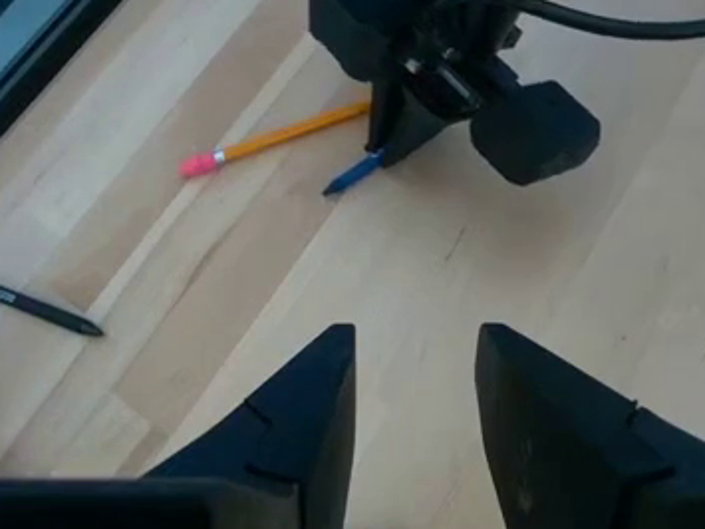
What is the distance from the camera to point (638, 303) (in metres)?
0.343

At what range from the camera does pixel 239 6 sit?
1.518 feet

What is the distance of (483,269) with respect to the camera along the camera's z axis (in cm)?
36.4

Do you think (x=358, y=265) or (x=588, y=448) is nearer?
(x=588, y=448)

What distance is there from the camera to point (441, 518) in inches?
12.69

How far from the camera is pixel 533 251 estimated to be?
0.363 meters

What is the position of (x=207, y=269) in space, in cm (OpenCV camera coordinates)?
(-8.8, 0.3, 39.2)

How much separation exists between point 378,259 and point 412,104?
90 millimetres

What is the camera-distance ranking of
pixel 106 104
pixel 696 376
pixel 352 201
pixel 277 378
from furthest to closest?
pixel 106 104 > pixel 352 201 > pixel 696 376 > pixel 277 378

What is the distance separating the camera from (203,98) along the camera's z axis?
438 millimetres

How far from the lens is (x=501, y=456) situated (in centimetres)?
9.2

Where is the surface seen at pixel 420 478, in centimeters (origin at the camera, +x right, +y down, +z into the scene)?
(3.5, 10.9, 33.1)

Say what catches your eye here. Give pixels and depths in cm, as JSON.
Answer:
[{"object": "black pen", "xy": [10, 295], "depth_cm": 40.1}]

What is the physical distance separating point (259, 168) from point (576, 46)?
0.218m

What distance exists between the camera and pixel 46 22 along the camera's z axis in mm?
461

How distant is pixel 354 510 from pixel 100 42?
0.372 meters

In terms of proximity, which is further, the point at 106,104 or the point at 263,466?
the point at 106,104

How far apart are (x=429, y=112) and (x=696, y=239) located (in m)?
0.163
